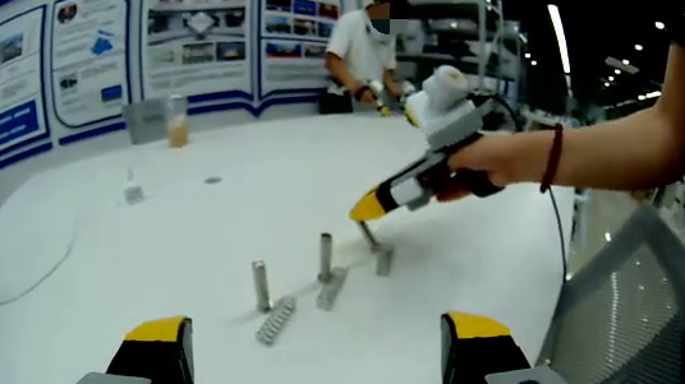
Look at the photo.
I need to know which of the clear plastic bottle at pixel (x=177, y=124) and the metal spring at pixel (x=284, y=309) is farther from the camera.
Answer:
the clear plastic bottle
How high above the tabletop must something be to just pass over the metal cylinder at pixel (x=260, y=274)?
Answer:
5.8 centimetres
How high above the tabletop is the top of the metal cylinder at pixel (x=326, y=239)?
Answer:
5.7 centimetres
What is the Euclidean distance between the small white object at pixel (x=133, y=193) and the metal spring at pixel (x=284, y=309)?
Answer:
37.5 centimetres
